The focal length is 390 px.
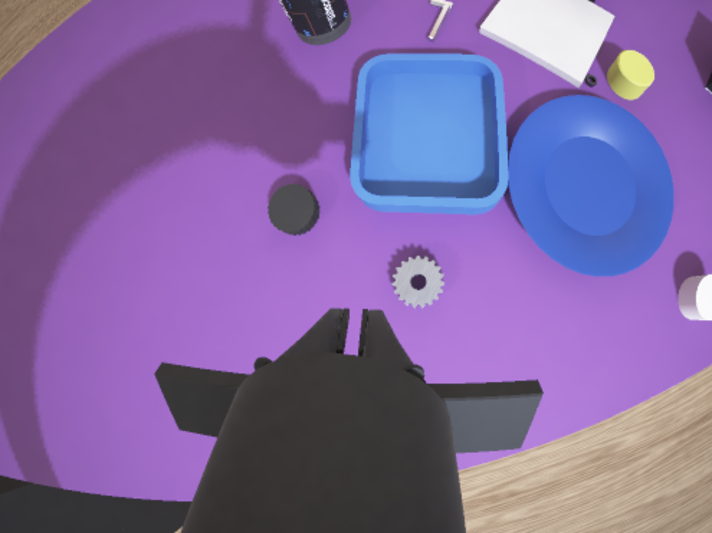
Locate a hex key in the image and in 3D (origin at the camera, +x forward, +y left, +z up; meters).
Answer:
(440, 17), at (0.289, -0.074, 0.221)

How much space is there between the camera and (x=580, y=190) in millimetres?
260

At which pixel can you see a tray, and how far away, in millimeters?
(430, 134), 288 millimeters

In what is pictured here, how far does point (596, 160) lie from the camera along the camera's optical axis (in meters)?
0.259

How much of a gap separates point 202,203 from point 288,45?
0.558 feet

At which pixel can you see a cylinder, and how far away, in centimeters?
(702, 298), 21.3 centimeters

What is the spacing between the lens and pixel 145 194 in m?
0.341

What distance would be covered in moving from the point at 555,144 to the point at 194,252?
0.316m

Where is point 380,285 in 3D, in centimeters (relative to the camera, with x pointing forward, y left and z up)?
(29.0, -1.8, -1.4)

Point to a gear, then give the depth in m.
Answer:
[410,273], 0.274 m

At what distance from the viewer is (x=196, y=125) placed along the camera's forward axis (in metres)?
0.335

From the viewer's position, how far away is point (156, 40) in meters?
0.362

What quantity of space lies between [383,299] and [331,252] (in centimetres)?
5.4

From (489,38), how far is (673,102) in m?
0.187

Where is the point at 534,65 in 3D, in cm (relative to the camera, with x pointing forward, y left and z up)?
(27.7, -15.3, 17.2)

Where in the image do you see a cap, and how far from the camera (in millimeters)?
(294, 210), 291 millimeters

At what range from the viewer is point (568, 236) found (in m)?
0.256

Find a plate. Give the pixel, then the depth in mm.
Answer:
[590,186], 259 mm

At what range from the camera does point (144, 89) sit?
35.6cm

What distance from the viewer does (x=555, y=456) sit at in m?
1.066
